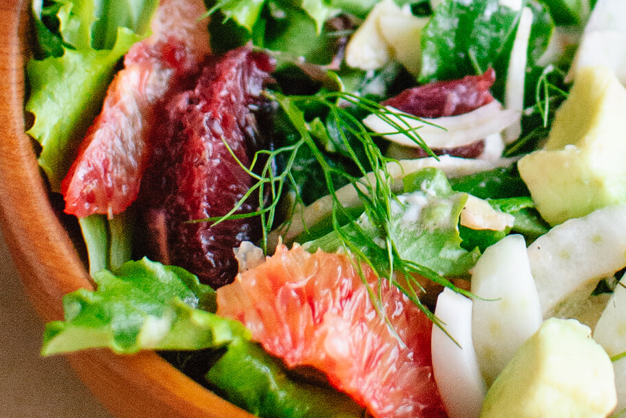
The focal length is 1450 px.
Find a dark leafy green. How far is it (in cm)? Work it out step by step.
Location: (141, 314)
Opposite edges: (48, 323), (245, 327)
Size in the image = sqrt((245 - 48)^2 + (327 - 323)^2) = 197 px
Actual size ≈ 3.5 cm
Distance from the camera = focal length * actual size / size in the image = 1450 * 3.5 / 197 = 25.8 cm
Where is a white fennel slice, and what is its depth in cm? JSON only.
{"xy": [460, 371], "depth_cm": 26.6}
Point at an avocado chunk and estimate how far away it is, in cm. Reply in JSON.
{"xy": [592, 150], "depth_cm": 28.3}
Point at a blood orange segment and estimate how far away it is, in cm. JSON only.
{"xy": [139, 101], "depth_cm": 29.6}
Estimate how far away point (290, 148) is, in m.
0.296
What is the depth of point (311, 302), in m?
0.265
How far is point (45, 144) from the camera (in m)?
0.279
